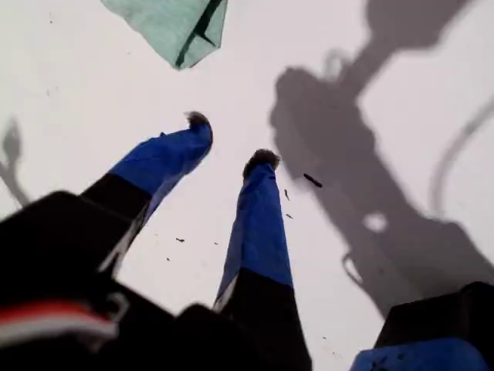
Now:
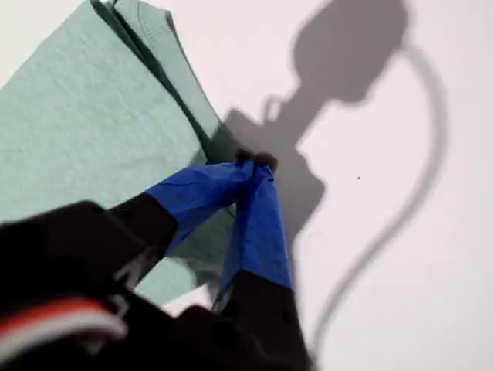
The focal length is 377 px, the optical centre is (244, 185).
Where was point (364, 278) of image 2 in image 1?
out of view
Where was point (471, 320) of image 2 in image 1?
out of view
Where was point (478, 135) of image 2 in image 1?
out of view
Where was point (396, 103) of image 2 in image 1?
out of view
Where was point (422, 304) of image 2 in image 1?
out of view
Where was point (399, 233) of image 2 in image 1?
out of view
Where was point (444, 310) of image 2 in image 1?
out of view
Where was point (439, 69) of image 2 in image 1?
out of view
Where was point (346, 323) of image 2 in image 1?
out of view
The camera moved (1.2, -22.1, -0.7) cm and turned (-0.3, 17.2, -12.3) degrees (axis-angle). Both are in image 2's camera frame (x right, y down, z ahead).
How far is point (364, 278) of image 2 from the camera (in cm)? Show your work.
Same point in image 1: out of view, so can't triangulate
Estimated depth: about 21.9 cm
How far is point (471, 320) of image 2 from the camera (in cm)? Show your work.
Same point in image 1: out of view, so can't triangulate
Estimated depth: about 20.4 cm
